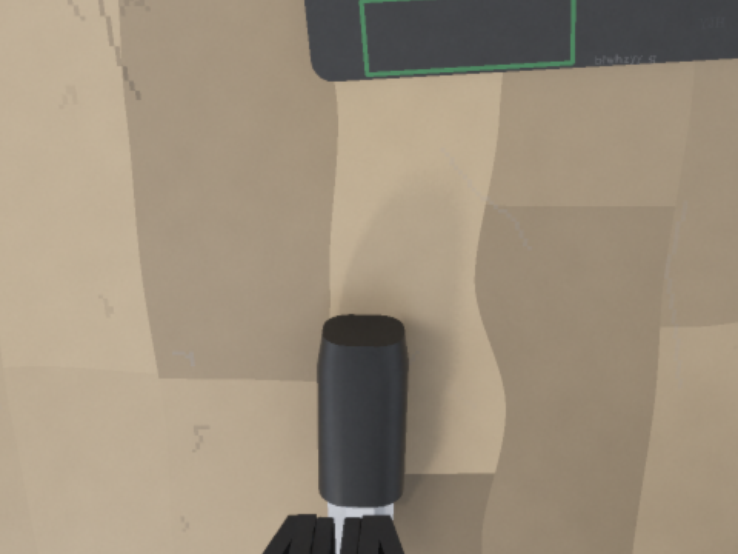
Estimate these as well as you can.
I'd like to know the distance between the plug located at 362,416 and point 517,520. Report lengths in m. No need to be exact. ~0.05 m
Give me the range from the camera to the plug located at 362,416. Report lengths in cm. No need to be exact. ~15 cm
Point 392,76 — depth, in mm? ~136 mm
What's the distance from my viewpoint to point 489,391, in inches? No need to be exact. ~6 in
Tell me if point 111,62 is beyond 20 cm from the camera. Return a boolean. False
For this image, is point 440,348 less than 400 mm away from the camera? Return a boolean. True
